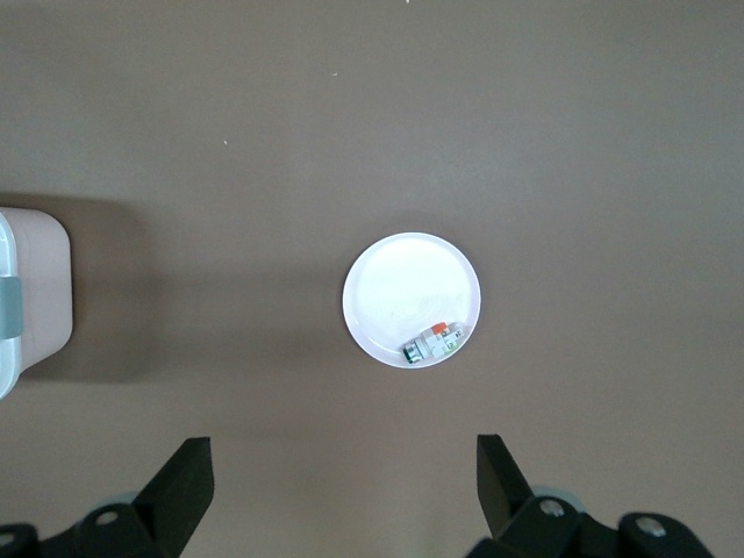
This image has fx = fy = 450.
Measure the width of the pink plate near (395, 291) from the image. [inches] Roughly 7.2 in.
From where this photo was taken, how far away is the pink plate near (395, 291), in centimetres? Depth: 61.6 cm.
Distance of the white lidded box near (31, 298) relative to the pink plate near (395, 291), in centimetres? Straight line: 43.3 cm.
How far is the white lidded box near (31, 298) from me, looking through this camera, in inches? 20.0 in, roughly.
